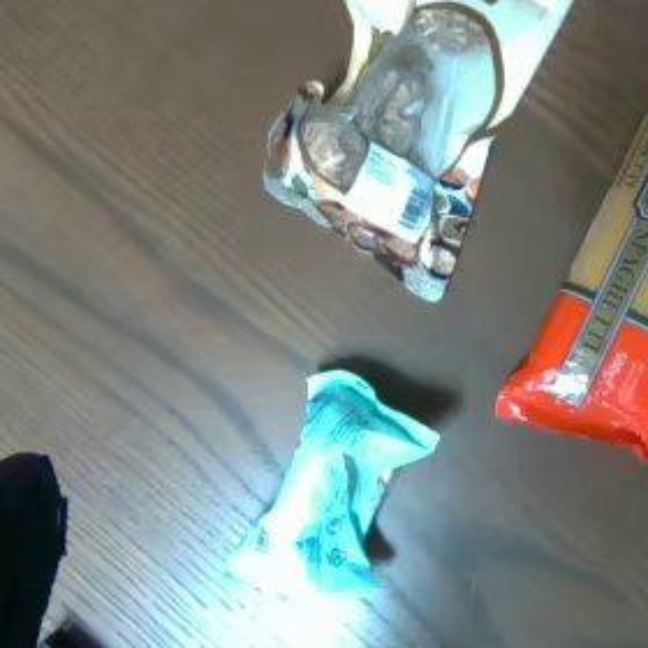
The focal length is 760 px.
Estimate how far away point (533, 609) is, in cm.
40.0
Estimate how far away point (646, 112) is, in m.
0.436
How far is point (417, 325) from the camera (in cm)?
42.9
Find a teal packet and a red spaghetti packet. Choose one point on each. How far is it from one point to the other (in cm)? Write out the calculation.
Teal packet: at (299, 554), depth ≈ 37.5 cm
Red spaghetti packet: at (607, 383), depth ≈ 38.4 cm
Gap across the image ≈ 17.7 cm
Depth gap = 38.4 − 37.5 = 0.9 cm
Distance = √(gap across the image² + depth gap²) = √(17.7² + 0.9²) = 17.7 cm
